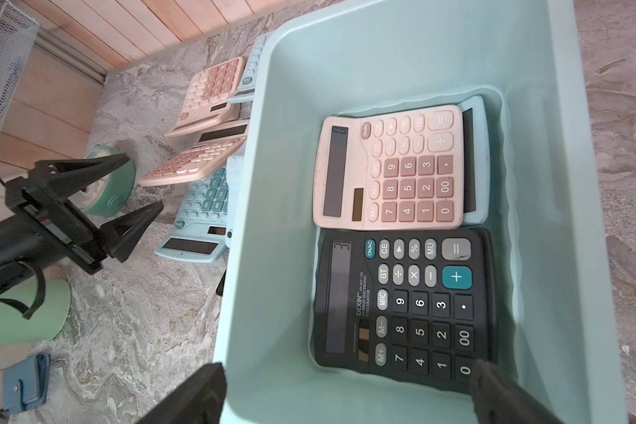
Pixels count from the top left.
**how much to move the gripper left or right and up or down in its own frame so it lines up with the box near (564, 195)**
right: 10.9 centimeters, then up: 3.8 centimeters

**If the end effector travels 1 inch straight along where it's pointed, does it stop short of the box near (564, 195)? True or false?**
true

